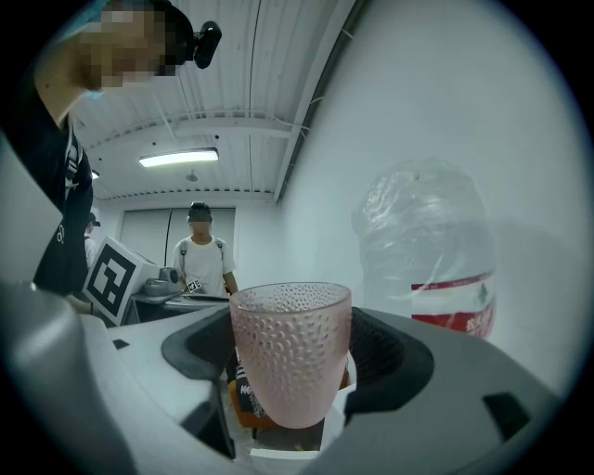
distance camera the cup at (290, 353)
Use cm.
6 cm
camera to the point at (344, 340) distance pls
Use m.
0.07 m
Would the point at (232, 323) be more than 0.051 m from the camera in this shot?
yes
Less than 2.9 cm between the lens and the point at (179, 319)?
no
